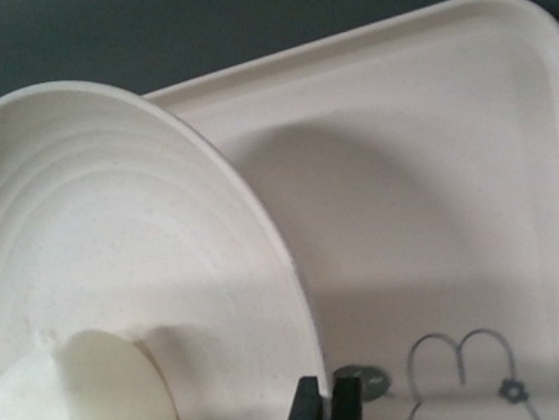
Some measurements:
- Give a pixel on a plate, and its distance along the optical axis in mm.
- (106, 233), 228 millimetres
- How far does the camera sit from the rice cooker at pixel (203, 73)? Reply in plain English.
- This image doesn't seem to have a rice cooker in it.
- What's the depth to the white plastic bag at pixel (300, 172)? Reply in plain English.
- I can't see the white plastic bag here.
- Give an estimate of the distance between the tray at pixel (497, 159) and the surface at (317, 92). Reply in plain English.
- Between the tray at pixel (497, 159) and the surface at (317, 92), the distance is 82 millimetres.
